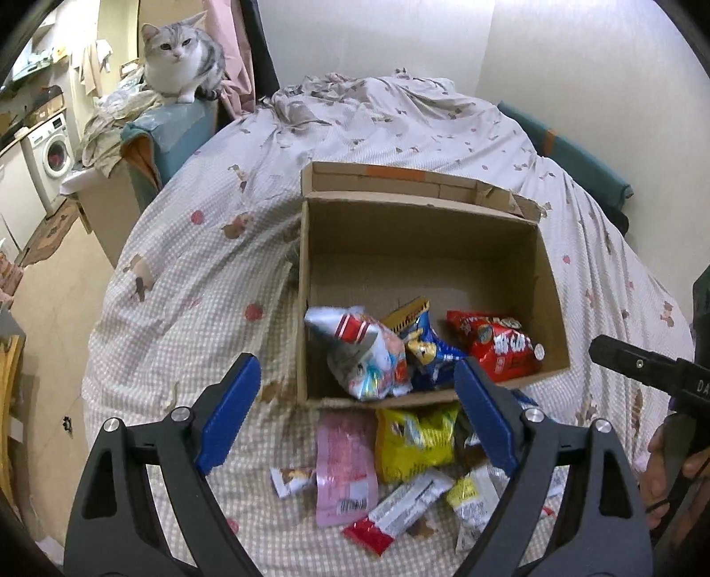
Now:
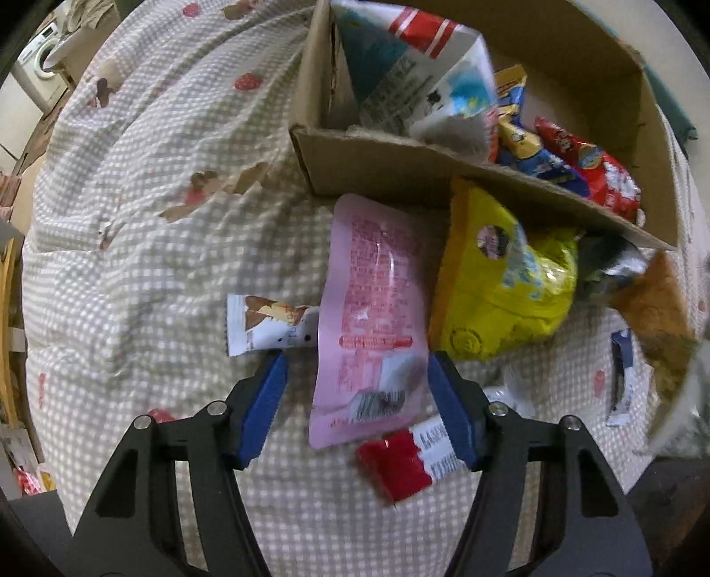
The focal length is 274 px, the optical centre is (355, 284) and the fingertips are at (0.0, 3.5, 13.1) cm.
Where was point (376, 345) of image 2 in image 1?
[346, 479]
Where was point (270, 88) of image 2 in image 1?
[269, 323]
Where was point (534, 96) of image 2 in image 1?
[451, 288]
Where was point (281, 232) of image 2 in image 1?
[292, 425]
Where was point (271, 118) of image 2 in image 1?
[274, 346]
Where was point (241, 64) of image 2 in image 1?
[245, 291]
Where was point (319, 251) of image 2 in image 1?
[313, 434]
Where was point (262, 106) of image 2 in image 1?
[267, 338]
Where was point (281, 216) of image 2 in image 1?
[291, 417]
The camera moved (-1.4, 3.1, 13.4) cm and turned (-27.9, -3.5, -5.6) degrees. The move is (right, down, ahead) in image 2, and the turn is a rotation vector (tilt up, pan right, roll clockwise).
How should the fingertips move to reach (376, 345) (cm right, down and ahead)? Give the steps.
Match in image 1: (346, 479)
Lens distortion: too large to triangulate
Depth by eye ≈ 11.2 cm
Right of the camera = (x − centre x) × depth / focal length = (376 − 355) × 11.2 / 274 = 0.9 cm
Down from the camera = (y − centre y) × depth / focal length = (345 − 284) × 11.2 / 274 = 2.5 cm
From the fingertips = (right, down, depth) − fingertips = (0.9, 2.5, 11.2) − (0.0, 3.5, 13.1) = (0.9, -1.0, -1.9) cm
Would the fingertips close on that exact spot? maybe
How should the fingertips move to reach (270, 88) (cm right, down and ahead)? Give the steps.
Match in image 1: (269, 323)
Lens distortion: too large to triangulate
Depth by eye ≈ 15.7 cm
Right of the camera ≈ -6.3 cm
Down from the camera ≈ -14.5 cm
From the fingertips = (right, down, depth) − fingertips = (-6.3, -14.5, 15.7) − (0.0, 3.5, 13.1) = (-6.3, -18.0, 2.6) cm
Would the fingertips close on that exact spot? no
